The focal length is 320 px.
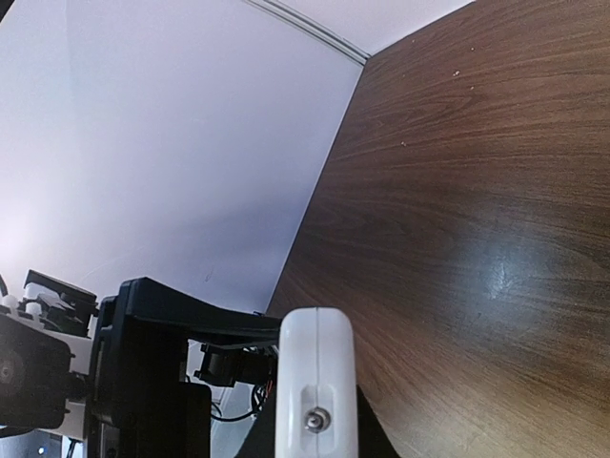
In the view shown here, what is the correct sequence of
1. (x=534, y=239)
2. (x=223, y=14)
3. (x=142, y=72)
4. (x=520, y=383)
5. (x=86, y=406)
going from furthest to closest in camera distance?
(x=223, y=14) → (x=142, y=72) → (x=534, y=239) → (x=520, y=383) → (x=86, y=406)

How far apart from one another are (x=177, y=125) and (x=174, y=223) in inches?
8.61

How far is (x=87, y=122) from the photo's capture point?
57.4 centimetres

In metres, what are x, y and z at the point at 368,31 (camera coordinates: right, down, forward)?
(0.142, -0.469, 0.674)

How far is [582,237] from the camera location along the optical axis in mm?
196

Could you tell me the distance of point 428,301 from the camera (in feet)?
1.078

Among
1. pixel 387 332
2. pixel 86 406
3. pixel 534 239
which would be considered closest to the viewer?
pixel 86 406

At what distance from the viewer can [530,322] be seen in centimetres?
21.6

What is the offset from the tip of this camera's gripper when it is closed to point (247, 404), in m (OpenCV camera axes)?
(-0.135, 0.324, 0.523)

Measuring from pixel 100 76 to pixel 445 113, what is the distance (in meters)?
0.704

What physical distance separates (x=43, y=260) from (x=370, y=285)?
705 millimetres

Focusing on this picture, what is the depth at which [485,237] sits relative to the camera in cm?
29.1

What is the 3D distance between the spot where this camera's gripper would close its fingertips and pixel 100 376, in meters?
0.099

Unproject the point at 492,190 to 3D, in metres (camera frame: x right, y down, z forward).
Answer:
(0.192, -0.039, 0.302)

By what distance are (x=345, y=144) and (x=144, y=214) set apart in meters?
0.465

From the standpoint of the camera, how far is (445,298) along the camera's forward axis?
0.311 metres

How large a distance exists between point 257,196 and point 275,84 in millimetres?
273

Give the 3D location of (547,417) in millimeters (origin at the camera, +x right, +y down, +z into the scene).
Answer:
(179, 142, 167)

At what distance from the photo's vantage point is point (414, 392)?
0.963 feet

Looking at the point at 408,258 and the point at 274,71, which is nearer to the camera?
the point at 408,258

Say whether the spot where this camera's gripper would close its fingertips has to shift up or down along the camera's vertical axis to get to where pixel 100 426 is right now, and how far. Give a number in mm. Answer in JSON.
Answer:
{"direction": "down", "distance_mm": 36}

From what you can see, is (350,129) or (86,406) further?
(350,129)

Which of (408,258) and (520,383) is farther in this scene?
(408,258)

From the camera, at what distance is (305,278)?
0.608 meters

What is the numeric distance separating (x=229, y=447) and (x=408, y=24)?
1.027 m

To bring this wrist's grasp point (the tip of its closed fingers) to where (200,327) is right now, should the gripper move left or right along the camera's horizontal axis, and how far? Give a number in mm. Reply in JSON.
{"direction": "left", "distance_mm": 45}

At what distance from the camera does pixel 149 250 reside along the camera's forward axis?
0.660 metres
